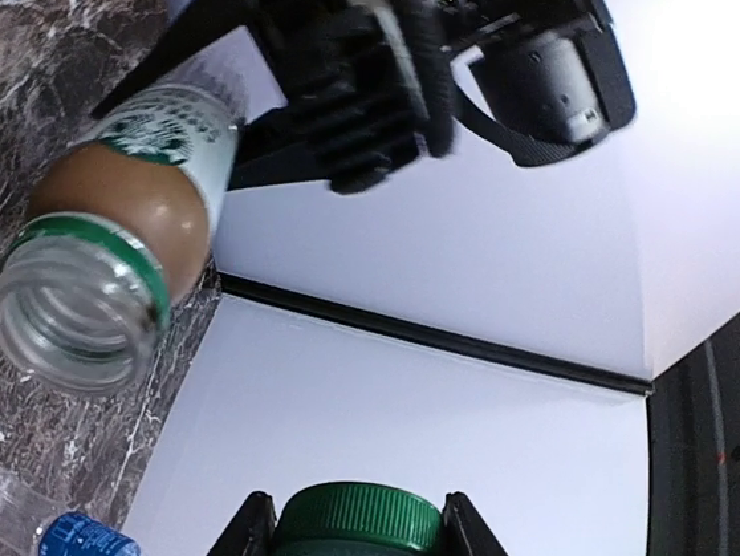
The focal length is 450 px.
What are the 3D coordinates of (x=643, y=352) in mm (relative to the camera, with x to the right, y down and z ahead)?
(551, 147, 792)

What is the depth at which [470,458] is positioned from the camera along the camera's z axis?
2.491 feet

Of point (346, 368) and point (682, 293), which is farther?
point (346, 368)

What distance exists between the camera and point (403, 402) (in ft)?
2.661

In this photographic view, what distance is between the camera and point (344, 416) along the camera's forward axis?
77.9 centimetres

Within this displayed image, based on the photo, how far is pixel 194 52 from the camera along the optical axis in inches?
5.17

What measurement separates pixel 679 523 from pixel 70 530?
3.509 meters

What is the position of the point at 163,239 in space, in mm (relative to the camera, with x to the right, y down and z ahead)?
(-46, -9, 94)

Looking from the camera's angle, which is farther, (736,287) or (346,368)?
(346,368)

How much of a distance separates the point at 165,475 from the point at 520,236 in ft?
2.258

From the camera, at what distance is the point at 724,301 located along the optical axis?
0.623 meters

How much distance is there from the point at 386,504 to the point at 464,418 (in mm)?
776

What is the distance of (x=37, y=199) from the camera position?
84mm

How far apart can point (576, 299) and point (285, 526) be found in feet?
2.403

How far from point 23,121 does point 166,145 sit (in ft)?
0.950

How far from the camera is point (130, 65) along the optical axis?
0.380 m

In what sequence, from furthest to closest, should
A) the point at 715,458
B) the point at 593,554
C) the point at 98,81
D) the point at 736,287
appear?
the point at 715,458
the point at 593,554
the point at 736,287
the point at 98,81

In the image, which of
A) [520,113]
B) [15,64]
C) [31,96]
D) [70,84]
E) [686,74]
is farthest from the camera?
[686,74]

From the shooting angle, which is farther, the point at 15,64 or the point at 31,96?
the point at 31,96

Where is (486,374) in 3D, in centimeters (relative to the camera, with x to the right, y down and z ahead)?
(23.0, 19.0, 86.5)

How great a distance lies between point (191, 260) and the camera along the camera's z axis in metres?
0.103

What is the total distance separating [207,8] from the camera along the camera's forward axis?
123mm

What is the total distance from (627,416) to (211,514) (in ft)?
2.755
